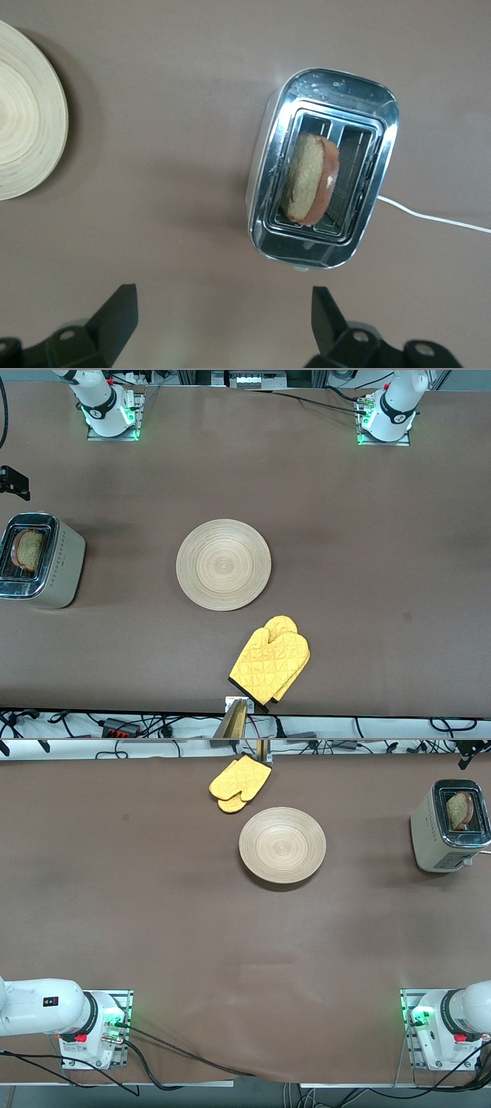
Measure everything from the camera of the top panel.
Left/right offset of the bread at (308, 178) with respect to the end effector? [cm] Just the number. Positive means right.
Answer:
+8.3
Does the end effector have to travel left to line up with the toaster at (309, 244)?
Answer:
No.
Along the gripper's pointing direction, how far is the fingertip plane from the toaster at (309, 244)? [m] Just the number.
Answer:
0.217
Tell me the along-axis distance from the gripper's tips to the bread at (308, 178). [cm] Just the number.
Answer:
18.5
